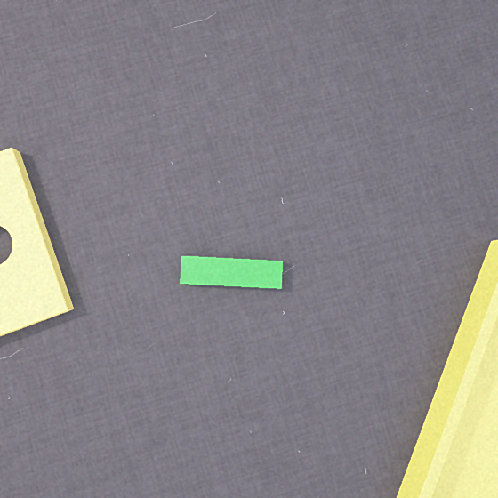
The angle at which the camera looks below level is 85 deg.
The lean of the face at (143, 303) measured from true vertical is 90 deg.
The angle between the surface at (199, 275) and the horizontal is 0 deg.
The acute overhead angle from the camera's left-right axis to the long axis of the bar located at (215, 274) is 3 deg.
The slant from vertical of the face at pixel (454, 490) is 90 deg.
